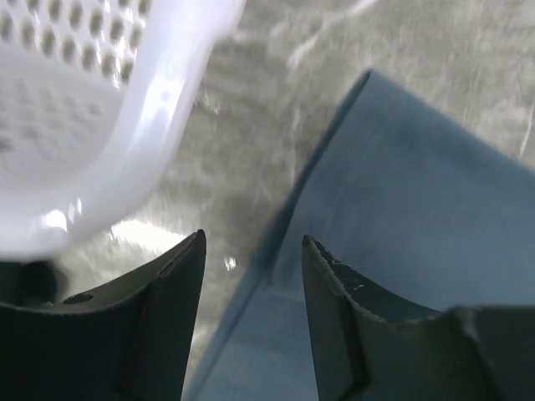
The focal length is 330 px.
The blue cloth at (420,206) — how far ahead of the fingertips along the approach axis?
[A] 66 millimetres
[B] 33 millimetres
[B] 33 millimetres
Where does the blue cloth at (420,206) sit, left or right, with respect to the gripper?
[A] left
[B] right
[B] right
